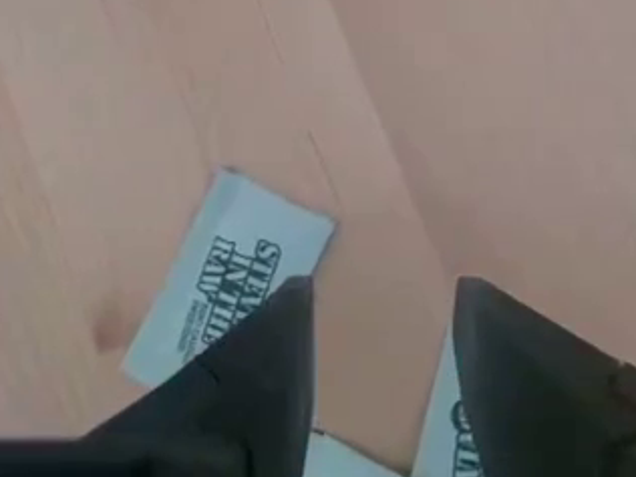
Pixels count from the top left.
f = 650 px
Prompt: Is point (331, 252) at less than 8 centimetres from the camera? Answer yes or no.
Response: no

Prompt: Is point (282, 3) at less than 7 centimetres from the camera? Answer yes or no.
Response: no

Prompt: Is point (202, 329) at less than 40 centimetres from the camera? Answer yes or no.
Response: yes

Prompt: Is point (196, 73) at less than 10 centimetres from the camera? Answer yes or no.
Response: no

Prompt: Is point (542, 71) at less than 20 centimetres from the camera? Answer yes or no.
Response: yes

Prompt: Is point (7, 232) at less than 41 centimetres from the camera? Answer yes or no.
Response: yes

